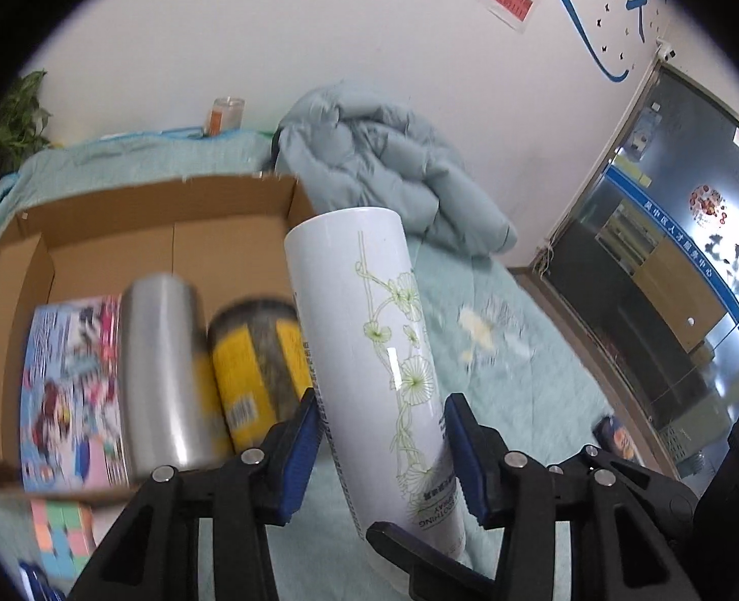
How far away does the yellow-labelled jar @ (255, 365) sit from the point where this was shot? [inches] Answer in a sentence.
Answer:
The estimated depth of the yellow-labelled jar @ (255, 365) from the camera is 7.7 inches.
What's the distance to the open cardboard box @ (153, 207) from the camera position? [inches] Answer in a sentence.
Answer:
From where the picture was taken, the open cardboard box @ (153, 207) is about 12.8 inches away.
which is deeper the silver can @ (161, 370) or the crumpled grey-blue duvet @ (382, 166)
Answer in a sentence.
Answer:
Depth comparison of the silver can @ (161, 370) and the crumpled grey-blue duvet @ (382, 166): the farther is the crumpled grey-blue duvet.
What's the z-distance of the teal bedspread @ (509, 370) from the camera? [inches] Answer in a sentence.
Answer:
Along the camera's viewing axis, the teal bedspread @ (509, 370) is 15.3 inches out.
